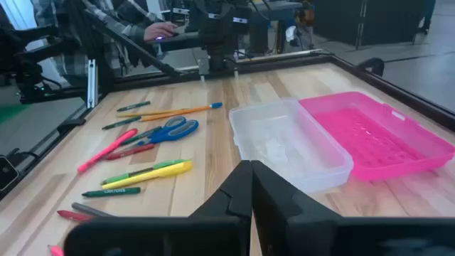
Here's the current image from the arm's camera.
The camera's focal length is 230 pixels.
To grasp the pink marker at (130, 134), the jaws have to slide left.
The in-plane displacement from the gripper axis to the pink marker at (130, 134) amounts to 201 millimeters to the left and 110 millimeters down.
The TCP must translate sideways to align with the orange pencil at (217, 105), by 37 millimeters to the left.
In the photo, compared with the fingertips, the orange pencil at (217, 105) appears higher.
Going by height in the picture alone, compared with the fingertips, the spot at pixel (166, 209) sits lower.
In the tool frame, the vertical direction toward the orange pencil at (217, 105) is down.
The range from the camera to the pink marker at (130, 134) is 449 millimeters.
